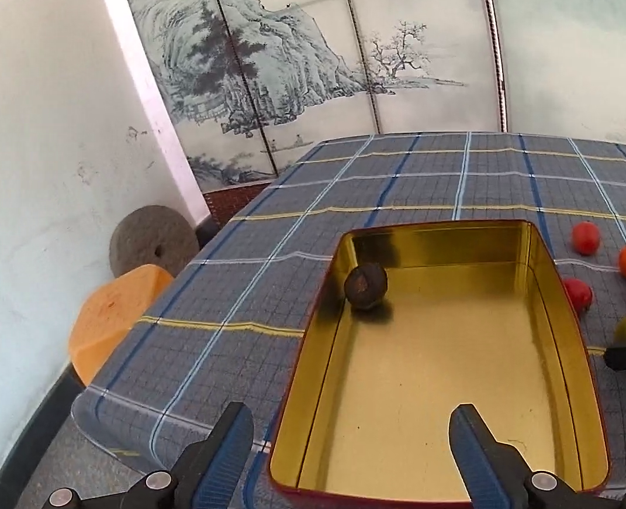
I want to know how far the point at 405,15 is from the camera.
0.900m.
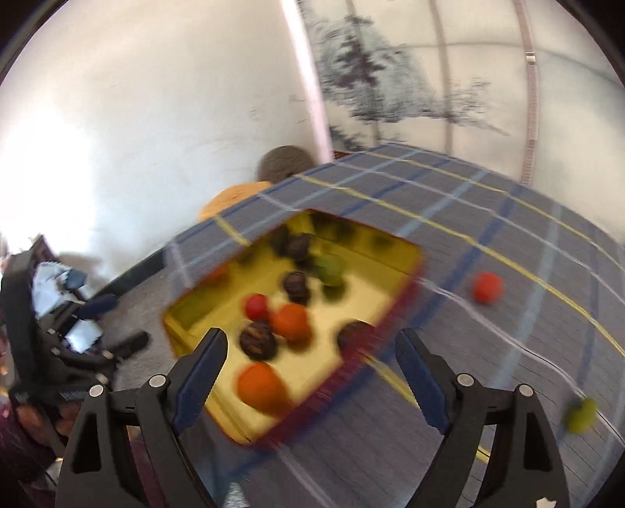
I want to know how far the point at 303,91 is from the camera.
1.455m.
